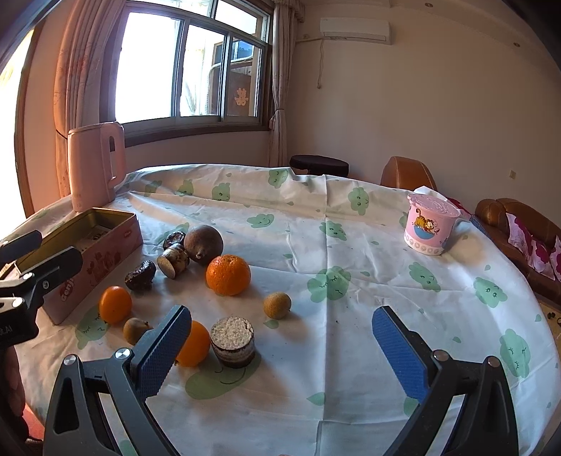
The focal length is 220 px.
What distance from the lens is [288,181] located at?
0.451m

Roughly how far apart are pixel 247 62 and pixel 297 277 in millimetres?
2485

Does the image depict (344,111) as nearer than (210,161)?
No

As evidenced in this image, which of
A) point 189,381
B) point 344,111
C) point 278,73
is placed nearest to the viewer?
point 189,381

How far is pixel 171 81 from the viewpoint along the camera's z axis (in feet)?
3.926

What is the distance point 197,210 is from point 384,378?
0.398m

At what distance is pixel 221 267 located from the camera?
208 mm

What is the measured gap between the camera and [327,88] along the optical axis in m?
2.122

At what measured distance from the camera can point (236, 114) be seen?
6.527ft

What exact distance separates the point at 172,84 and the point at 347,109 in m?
1.790

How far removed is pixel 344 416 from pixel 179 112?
1.750 meters

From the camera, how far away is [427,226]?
303 millimetres

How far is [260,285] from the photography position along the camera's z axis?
236 millimetres

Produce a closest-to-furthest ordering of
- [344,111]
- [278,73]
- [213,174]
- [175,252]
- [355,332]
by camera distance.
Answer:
[355,332], [175,252], [213,174], [278,73], [344,111]

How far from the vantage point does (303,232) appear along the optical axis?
0.348 m

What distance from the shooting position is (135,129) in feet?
3.503

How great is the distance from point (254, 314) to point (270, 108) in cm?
244.8

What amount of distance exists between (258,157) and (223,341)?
90.84 inches

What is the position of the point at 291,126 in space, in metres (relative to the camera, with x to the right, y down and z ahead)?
(0.131, -1.238, 2.467)

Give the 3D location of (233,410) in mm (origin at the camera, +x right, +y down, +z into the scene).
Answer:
(-33, 125, 110)

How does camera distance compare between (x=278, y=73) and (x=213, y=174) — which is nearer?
(x=213, y=174)

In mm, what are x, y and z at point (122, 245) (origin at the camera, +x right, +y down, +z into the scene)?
(-220, 20, 247)

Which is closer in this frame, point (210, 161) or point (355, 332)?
point (355, 332)
